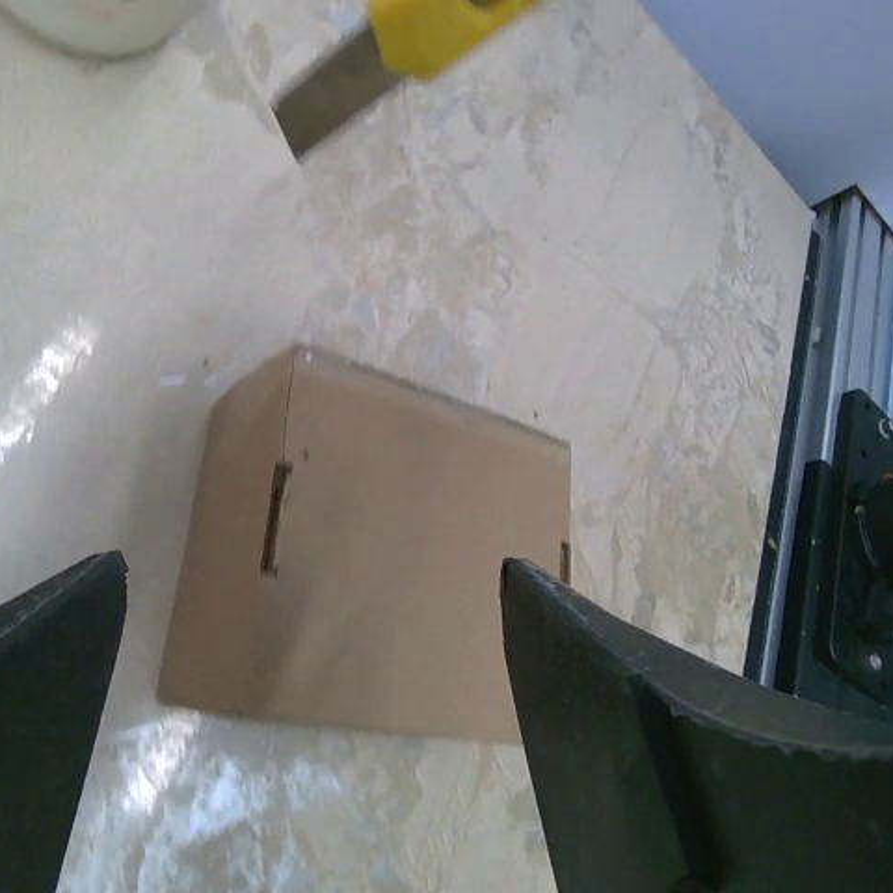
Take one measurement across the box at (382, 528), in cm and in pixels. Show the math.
Real span ≈ 10.0 cm
Endpoints: (344, 726), (411, 385)
Span in pixels = √((411 - 344)² + (726 - 385)²) = 348 px
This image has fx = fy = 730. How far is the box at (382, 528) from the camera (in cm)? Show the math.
Depth = focal length × real span / span in pixels = 730 × 10.0 / 348 = 21.0 cm
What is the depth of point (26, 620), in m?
0.103
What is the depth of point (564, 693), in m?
0.103
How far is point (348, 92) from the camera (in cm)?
13.4
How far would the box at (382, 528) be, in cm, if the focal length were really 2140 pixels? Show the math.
Depth = focal length × real span / span in pixels = 2140 × 10.0 / 348 = 61.5 cm
